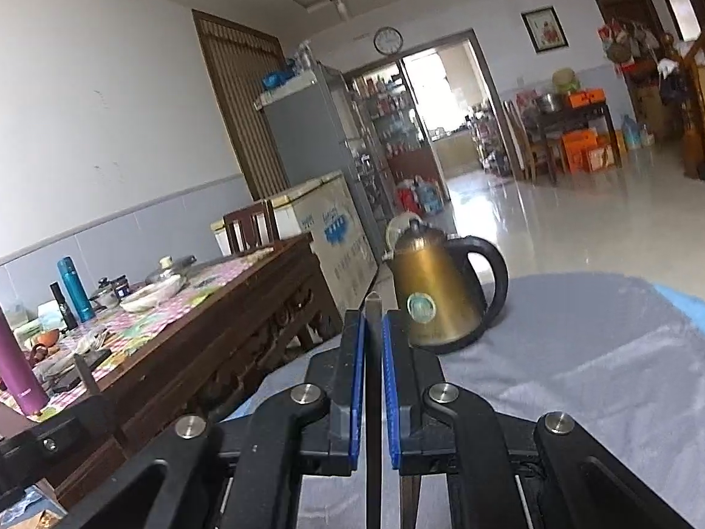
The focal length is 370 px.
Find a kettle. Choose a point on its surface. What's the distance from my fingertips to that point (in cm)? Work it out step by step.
Where the fingertips would meet: pixel (371, 325), depth ≈ 12.9 cm
Kettle: pixel (438, 290), depth ≈ 60.3 cm
Ahead = object depth - fingertip depth = 60.3 - 12.9 = 47.4 cm
Right of the fingertips ≈ 11.5 cm
Down from the fingertips ≈ 7.5 cm
Straight-line distance = √(ahead² + right² + down²) = √(47.4² + 11.5² + 7.5²) = 49.3 cm
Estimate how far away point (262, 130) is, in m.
3.095
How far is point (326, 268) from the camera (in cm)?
208.8
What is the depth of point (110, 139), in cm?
154.7
